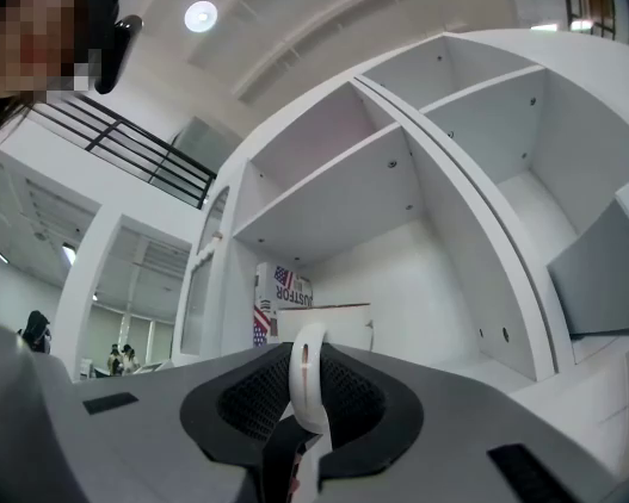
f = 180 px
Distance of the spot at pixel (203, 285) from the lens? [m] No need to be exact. 0.41 m
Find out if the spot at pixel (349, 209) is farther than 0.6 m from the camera No
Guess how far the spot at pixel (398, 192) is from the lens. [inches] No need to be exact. 13 in
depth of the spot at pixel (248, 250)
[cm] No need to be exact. 42 cm
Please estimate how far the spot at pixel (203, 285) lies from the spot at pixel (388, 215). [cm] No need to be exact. 48 cm
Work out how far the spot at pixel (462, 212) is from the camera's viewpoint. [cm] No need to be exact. 15 cm
